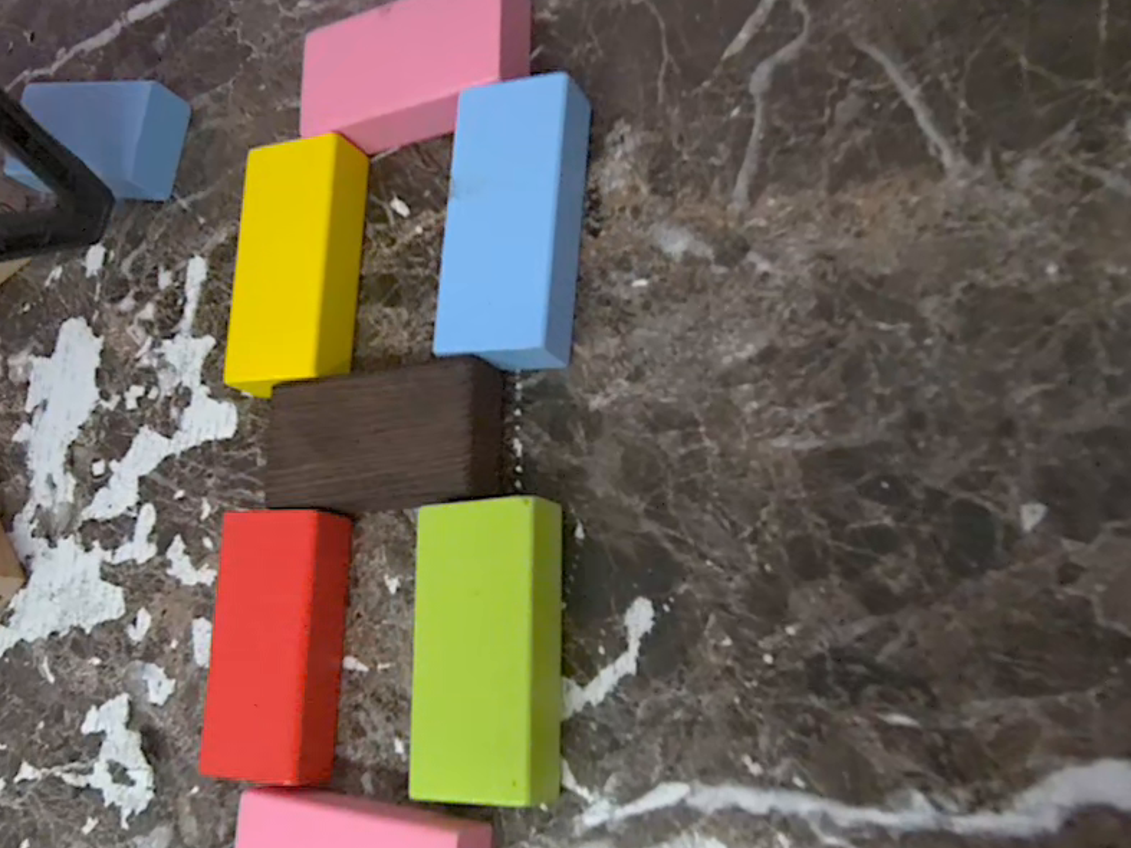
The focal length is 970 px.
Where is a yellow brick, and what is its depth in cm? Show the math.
Position in the image: (301, 204)
Opposite edges: (286, 381), (310, 136)
Apparent size = sqrt((310 - 286)^2 + (381 - 136)^2) = 246 px
Actual size ≈ 6.0 cm
Distance from the camera = focal length * actual size / apparent size = 970 * 6.0 / 246 = 23.7 cm
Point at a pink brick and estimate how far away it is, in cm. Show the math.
Position in the image: (397, 61)
Opposite edges: (301, 108), (530, 29)
Apparent size = sqrt((530 - 301)^2 + (108 - 29)^2) = 242 px
Actual size ≈ 6.4 cm
Distance from the camera = focal length * actual size / apparent size = 970 * 6.4 / 242 = 25.7 cm
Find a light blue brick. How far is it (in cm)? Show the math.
Position in the image: (512, 240)
Opposite edges: (499, 366), (527, 78)
Apparent size = sqrt((527 - 499)^2 + (366 - 78)^2) = 289 px
Actual size ≈ 6.3 cm
Distance from the camera = focal length * actual size / apparent size = 970 * 6.3 / 289 = 21.1 cm
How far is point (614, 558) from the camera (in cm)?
21.2
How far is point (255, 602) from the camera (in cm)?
23.6
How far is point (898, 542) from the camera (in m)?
0.187
